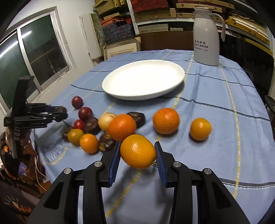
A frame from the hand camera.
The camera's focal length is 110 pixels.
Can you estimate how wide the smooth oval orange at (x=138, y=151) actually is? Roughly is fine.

4 cm

